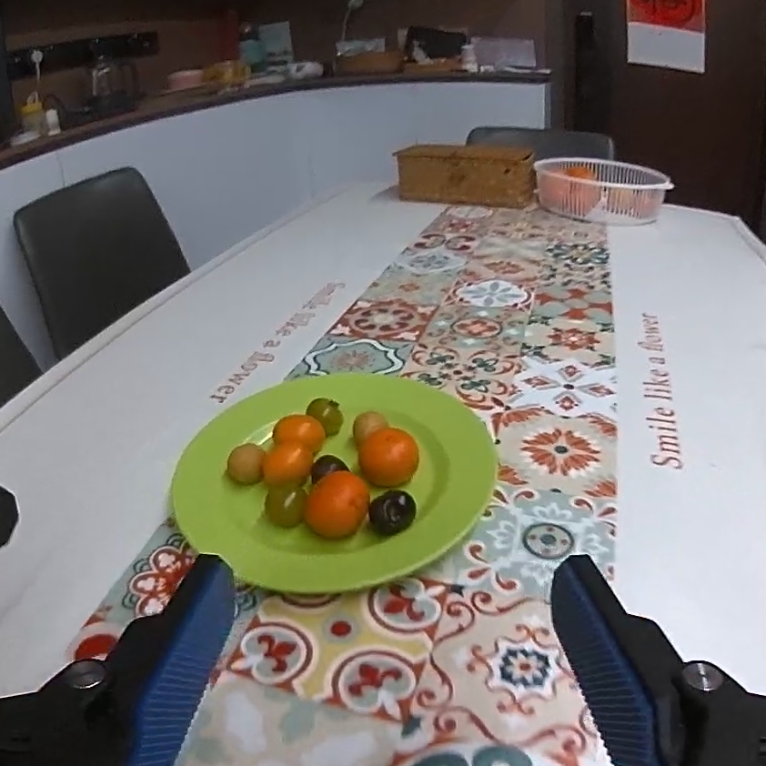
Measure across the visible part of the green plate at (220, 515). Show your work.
Actual span ≈ 21.3 cm
Edges: (173, 504), (496, 462)
Span in pixels = √((496 - 173)² + (504 - 462)²) = 326 px
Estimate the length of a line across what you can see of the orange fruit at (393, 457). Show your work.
Actual span ≈ 3.8 cm
Edges: (359, 457), (418, 457)
Span in pixels = 418 - 359 = 59 px
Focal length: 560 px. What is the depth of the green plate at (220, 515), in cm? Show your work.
Depth = focal length × actual span / span in pixels = 560 × 21.3 / 326 = 36.6 cm
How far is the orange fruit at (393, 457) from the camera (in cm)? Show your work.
Depth = focal length × actual span / span in pixels = 560 × 3.8 / 59 = 36.1 cm
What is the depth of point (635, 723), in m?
0.072
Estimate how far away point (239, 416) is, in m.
0.424
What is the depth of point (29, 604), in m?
0.294
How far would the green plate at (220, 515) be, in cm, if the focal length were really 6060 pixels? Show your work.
Depth = focal length × actual span / span in pixels = 6060 × 21.3 / 326 = 395.9 cm
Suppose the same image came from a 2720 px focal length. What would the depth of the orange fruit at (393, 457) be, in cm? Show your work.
Depth = focal length × actual span / span in pixels = 2720 × 3.8 / 59 = 175.2 cm
